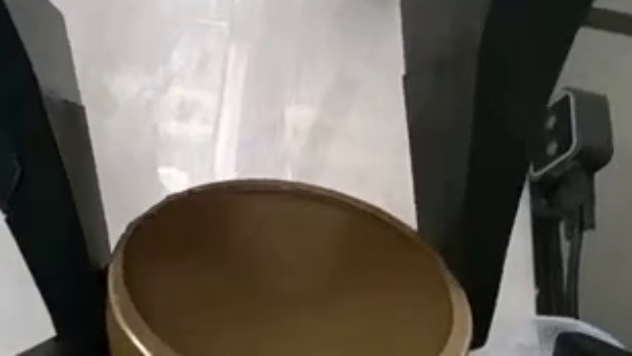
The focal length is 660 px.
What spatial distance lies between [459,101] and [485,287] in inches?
1.12

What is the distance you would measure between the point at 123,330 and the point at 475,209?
53 mm

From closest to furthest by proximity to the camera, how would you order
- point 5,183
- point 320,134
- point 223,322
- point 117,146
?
point 5,183 → point 223,322 → point 117,146 → point 320,134

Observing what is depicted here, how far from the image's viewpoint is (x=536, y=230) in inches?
16.26

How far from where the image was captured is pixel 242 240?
0.386 ft

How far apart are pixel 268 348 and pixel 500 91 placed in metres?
0.06

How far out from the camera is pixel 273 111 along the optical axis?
0.41 meters

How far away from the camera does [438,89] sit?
0.361ft

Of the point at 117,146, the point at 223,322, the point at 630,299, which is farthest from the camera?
the point at 630,299

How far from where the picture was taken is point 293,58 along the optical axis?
16.80 inches

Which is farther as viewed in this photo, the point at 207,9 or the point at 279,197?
the point at 207,9

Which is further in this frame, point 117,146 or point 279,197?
point 117,146

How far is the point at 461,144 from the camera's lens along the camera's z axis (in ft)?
0.33

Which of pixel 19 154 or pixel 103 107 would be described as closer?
pixel 19 154

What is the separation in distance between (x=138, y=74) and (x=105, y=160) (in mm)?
60

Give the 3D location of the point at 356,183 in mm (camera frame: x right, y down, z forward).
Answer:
(24, 4, 400)

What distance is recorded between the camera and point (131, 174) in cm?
37.0

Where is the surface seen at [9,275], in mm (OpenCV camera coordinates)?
(-161, 50, 332)

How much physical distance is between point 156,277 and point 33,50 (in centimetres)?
3.9

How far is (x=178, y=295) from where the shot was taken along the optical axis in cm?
10.7

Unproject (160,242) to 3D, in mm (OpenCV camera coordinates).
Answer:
(-26, 11, 107)

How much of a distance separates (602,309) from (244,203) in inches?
53.72

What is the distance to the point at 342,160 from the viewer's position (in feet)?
1.33
